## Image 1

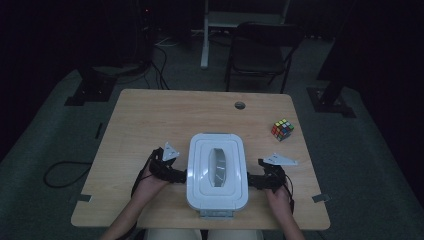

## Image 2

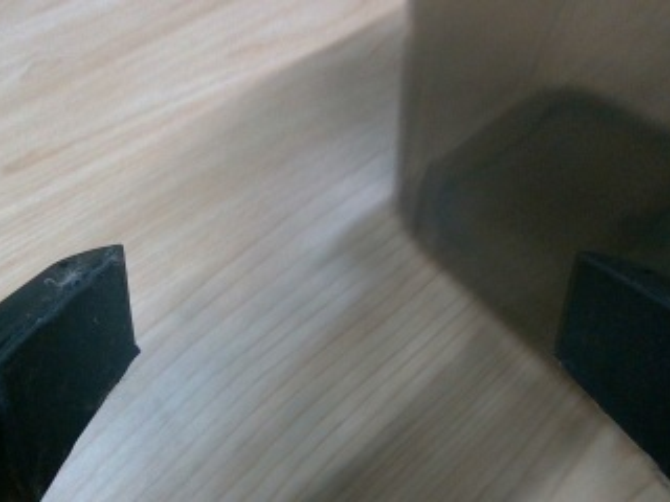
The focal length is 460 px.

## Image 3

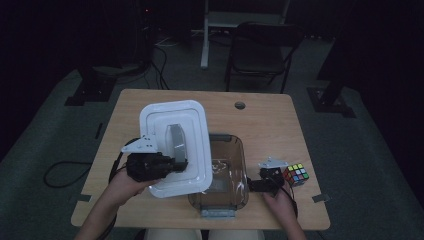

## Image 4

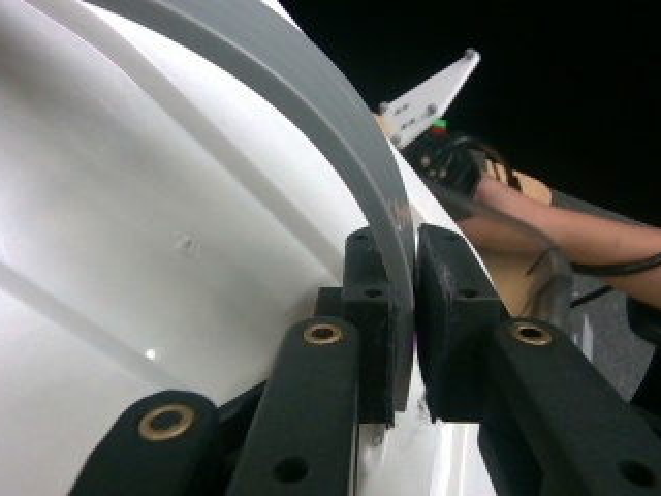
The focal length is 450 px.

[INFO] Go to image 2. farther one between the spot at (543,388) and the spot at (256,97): the spot at (256,97)
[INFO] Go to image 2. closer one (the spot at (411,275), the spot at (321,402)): the spot at (321,402)
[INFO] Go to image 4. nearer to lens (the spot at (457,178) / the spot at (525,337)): the spot at (525,337)
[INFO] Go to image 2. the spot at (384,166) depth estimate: 19.1 centimeters
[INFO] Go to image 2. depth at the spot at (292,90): 21.4 centimeters
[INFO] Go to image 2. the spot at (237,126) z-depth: 20.1 centimeters
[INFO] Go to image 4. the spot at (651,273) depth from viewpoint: 39.3 centimeters
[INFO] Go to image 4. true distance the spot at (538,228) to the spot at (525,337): 35.2 centimeters
